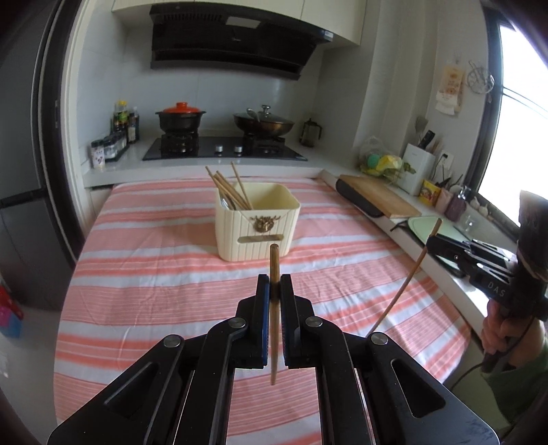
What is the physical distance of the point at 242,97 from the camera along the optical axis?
1.122 meters

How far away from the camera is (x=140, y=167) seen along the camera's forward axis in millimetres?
648

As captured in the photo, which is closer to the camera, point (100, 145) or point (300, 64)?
point (100, 145)

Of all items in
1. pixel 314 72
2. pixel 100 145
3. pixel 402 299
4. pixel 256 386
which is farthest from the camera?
pixel 314 72

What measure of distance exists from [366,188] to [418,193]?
0.443 metres

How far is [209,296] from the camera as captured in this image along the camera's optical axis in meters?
0.353

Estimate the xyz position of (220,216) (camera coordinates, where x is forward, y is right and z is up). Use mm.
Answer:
(393, -98, 18)

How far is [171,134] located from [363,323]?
3.373 ft

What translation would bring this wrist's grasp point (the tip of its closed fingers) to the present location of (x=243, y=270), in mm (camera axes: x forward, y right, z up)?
(290, -58, -55)

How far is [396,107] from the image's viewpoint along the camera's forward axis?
0.878 meters

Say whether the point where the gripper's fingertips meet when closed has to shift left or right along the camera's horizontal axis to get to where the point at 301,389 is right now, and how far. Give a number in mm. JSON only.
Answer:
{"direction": "right", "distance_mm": 43}

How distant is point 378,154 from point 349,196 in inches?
15.45

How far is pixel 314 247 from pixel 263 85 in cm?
112.1

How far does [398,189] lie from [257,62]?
1.048 metres

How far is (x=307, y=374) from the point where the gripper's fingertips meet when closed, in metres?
0.233

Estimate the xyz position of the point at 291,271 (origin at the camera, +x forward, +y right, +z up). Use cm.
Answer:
(44.1, 4.1, -9.7)

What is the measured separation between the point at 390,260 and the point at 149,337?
59.7 cm

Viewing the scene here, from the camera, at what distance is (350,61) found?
2.884 ft

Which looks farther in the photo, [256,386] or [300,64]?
[300,64]

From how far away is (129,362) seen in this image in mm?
211

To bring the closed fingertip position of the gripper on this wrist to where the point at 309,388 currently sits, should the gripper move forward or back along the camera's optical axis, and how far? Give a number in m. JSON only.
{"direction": "forward", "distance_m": 0.108}

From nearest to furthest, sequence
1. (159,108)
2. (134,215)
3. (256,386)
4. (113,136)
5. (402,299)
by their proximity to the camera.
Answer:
(256,386) → (402,299) → (134,215) → (113,136) → (159,108)

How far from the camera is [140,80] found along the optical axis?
2.681 ft

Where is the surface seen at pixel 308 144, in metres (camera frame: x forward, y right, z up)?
(1.332, 0.243, 0.549)

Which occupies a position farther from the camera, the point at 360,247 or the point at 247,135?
the point at 247,135

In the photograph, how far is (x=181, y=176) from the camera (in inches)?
27.97

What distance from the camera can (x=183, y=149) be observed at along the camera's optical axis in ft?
2.829
